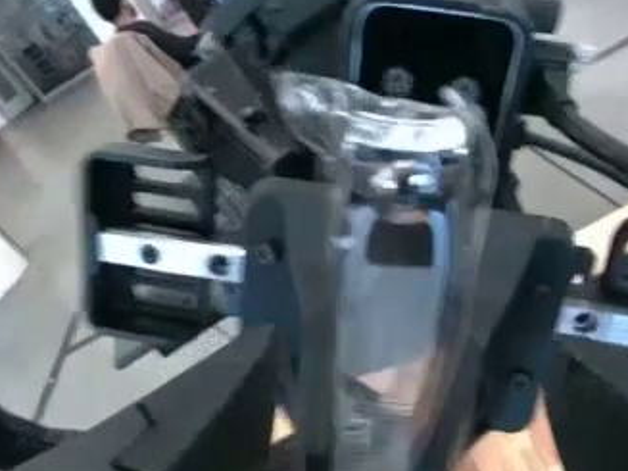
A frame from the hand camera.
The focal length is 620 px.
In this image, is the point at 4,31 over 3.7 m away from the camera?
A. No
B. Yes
B
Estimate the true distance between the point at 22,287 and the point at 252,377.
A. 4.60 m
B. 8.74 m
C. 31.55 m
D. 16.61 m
A
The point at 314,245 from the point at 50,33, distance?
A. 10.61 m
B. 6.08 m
B
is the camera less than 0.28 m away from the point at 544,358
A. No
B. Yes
B
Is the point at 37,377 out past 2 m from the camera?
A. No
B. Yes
B
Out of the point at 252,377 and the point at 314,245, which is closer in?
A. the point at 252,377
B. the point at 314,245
A
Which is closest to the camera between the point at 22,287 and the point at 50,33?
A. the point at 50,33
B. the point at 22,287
B
